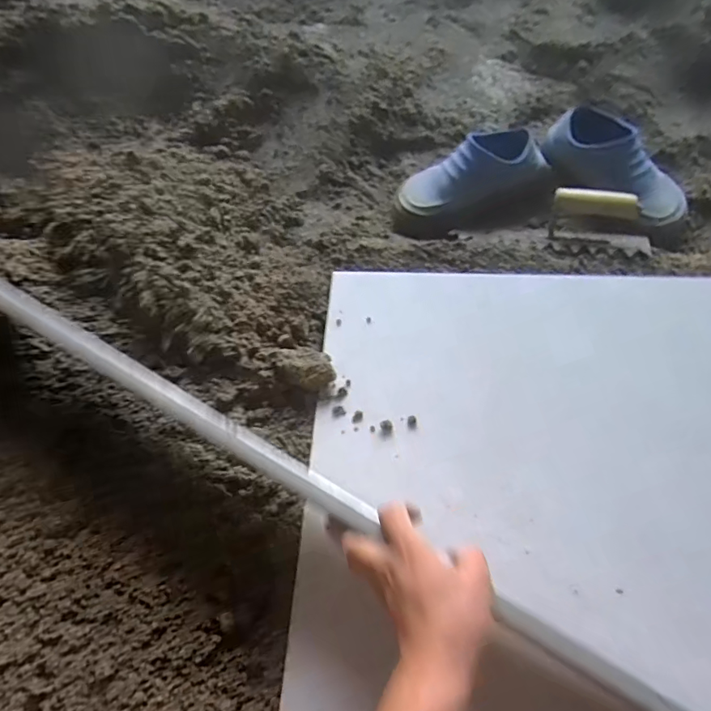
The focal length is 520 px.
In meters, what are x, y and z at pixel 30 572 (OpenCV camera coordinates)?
(-0.343, 0.229, 0.547)

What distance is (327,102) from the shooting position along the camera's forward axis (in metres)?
0.917

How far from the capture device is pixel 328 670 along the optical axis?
1.649 ft

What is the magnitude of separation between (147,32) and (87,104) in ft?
0.559

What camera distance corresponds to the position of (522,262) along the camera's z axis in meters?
0.712

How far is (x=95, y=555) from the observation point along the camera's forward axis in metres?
0.551

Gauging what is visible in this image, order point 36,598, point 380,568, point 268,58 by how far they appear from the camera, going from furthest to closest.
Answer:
point 268,58 > point 36,598 > point 380,568

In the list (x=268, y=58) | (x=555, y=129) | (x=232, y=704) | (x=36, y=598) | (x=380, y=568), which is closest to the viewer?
(x=380, y=568)

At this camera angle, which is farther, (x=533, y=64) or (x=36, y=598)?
(x=533, y=64)

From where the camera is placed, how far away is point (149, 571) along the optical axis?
54.0 cm

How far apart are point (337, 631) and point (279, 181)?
70.6 cm

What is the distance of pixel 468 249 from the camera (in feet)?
2.339

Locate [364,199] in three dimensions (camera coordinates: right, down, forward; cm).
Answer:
(1.4, -26.6, 88.2)

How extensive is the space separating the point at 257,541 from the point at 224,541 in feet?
0.115

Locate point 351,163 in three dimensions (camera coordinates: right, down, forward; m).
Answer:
(-0.006, -0.332, 0.897)

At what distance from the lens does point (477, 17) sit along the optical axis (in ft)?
3.724

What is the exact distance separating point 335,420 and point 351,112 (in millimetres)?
590

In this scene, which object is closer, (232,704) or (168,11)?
(232,704)

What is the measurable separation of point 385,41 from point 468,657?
1182 millimetres

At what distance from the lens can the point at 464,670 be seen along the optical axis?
35.0cm

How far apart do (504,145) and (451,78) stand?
345mm

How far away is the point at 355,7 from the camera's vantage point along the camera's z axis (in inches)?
47.20
